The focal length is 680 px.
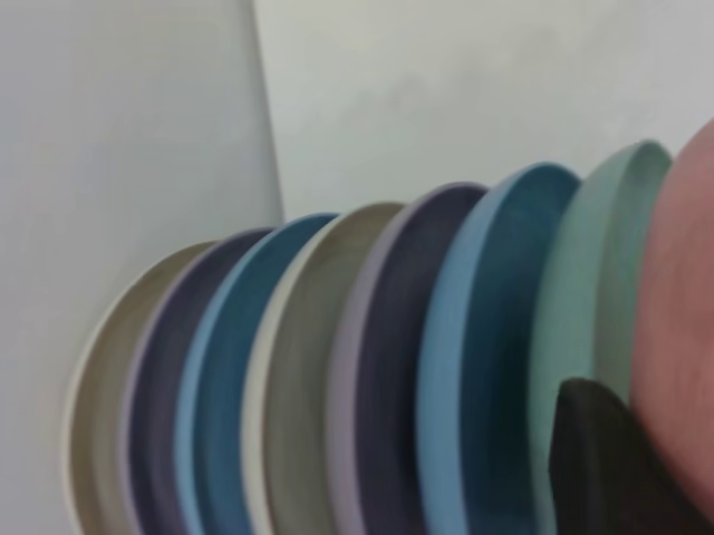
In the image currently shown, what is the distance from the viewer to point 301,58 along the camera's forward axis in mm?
460

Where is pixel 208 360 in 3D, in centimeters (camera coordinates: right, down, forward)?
(-6.2, 3.4, 27.1)

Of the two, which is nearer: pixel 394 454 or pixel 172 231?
pixel 394 454

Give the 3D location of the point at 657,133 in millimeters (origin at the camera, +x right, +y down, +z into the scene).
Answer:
(150, -73, 354)

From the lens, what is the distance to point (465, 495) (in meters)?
0.201

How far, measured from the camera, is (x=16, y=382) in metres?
0.352

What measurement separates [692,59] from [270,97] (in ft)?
0.865

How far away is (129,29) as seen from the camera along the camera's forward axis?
0.407 m

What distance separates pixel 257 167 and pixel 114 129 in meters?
0.107

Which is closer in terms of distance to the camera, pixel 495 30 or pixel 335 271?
pixel 335 271

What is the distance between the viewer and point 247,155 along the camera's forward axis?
0.476 metres

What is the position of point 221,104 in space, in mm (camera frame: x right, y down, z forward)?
(-96, -115, 459)

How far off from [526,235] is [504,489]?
0.284 feet

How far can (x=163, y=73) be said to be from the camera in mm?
424

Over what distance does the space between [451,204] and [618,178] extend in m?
0.075

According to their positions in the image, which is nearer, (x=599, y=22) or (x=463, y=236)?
(x=463, y=236)

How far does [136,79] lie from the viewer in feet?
1.344

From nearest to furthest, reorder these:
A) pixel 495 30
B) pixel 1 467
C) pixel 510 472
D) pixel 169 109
pixel 510 472 < pixel 1 467 < pixel 495 30 < pixel 169 109

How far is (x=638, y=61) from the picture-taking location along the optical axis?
0.356 meters

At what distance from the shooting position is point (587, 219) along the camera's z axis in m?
0.204

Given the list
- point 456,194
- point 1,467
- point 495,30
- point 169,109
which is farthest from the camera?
point 169,109

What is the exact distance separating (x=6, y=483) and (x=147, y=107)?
22.3cm

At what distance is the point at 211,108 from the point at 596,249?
1.066 ft
